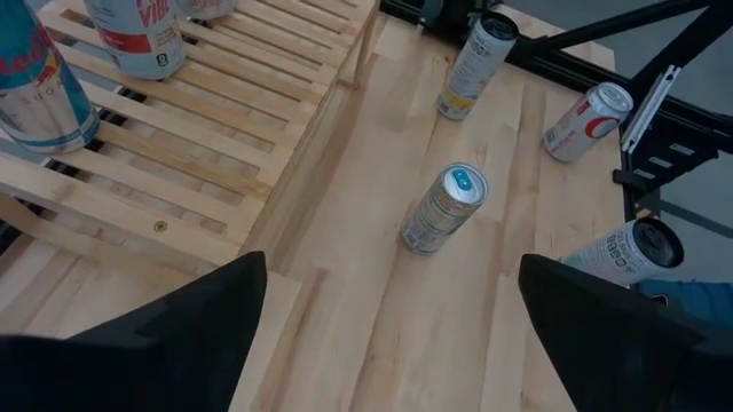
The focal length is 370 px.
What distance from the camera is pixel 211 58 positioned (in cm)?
33.3

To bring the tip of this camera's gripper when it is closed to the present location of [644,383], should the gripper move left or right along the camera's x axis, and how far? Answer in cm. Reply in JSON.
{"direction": "right", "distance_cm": 4.2}

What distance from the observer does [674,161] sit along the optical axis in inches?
30.04

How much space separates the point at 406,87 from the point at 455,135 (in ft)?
0.382

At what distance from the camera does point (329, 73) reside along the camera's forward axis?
35.7cm

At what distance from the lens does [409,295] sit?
1.468 ft

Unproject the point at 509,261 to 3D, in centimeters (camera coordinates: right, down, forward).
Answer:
(18.9, 7.0, 50.1)

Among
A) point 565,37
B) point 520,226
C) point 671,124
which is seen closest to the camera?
point 520,226

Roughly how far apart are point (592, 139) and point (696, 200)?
2025mm

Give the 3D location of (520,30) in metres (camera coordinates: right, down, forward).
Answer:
(0.312, -0.370, 0.759)

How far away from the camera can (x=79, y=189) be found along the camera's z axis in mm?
253

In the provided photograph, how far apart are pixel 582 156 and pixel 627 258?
31.7 centimetres

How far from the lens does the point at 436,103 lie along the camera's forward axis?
611 millimetres

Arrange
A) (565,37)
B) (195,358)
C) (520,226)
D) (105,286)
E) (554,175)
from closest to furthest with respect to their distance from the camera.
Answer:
(195,358), (105,286), (520,226), (554,175), (565,37)

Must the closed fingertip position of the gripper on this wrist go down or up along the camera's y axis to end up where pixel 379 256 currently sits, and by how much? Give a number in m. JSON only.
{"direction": "down", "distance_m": 0.040}

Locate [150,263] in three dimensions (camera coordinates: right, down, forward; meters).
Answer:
(-0.234, 0.058, 0.395)

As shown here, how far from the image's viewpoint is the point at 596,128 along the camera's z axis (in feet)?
1.739

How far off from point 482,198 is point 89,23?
397 mm

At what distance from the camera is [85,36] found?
0.314 metres

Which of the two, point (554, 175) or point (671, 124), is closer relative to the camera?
point (554, 175)

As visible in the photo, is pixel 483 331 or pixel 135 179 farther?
pixel 483 331

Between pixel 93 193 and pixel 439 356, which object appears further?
pixel 439 356

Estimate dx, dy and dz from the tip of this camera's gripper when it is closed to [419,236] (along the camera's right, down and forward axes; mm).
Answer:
(50, 13, 332)

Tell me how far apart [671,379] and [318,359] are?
1.206 ft

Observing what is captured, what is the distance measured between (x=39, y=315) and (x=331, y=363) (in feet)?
0.940

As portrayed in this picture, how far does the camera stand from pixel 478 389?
41.4cm

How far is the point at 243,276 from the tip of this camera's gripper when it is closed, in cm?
4.6
